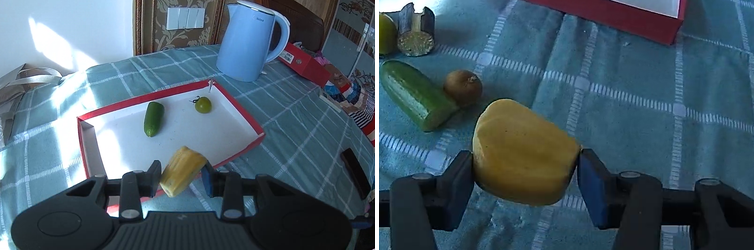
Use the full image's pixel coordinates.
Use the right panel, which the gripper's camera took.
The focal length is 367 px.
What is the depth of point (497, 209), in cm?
23.7
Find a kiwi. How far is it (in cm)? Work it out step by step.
Position in the image: (463, 87)
Edges: (450, 72), (476, 101)
Size in pixels = √((476 − 450)² + (101 − 72)²) = 39 px
Real size ≈ 3.0 cm
Depth = focal length × real size / size in pixels = 367 × 3.0 / 39 = 28.2 cm
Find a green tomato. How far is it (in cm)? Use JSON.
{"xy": [379, 33], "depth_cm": 29.8}
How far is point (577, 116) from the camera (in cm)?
29.1
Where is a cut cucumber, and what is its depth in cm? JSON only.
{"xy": [417, 94], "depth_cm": 25.9}
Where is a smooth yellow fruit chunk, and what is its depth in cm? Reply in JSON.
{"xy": [524, 159], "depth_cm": 13.5}
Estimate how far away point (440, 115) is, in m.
0.259
